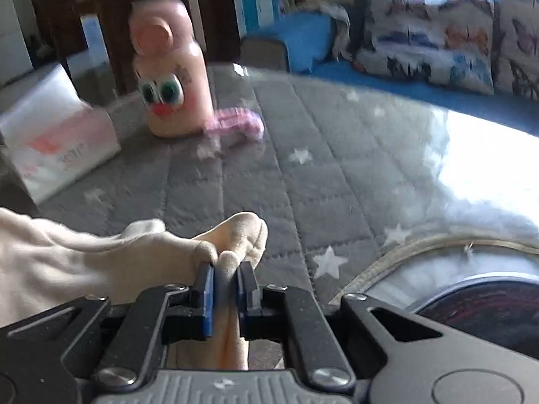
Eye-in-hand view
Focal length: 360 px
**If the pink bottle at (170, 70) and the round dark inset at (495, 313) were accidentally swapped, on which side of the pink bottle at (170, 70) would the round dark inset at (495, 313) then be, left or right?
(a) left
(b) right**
a

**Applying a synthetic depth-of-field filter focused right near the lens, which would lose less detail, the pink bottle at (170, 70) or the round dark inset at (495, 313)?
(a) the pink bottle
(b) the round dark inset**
b

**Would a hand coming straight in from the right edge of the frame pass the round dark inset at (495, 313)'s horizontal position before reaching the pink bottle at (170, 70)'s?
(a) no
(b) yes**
b

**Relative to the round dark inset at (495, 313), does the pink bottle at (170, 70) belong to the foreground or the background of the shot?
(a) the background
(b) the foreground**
a

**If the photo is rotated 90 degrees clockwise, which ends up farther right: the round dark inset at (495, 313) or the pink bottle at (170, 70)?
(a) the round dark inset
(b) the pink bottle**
b

